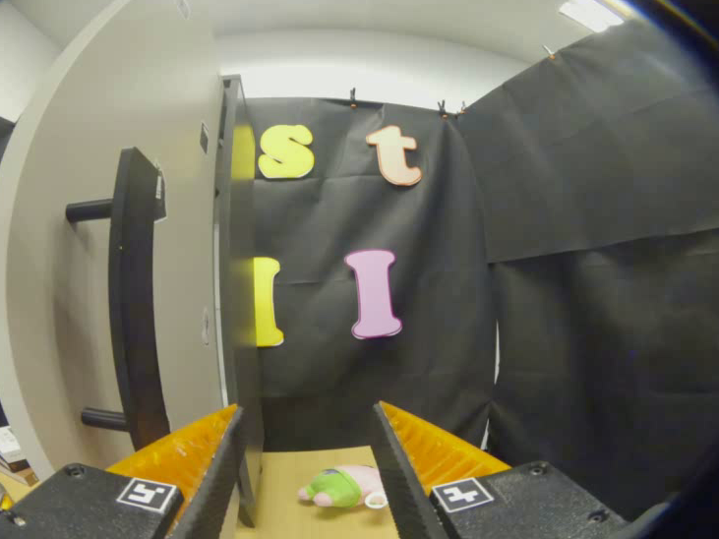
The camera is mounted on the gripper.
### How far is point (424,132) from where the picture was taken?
Roughly 42.9 in from the viewpoint.

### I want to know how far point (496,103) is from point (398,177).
Roughly 19.1 in in a straight line.

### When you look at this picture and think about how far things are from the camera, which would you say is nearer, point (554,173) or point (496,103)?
That would be point (554,173).

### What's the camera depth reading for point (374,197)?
Depth: 40.1 in.

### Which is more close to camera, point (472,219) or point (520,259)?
The closer one is point (520,259).

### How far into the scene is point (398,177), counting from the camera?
The camera is 40.9 in from point (398,177).

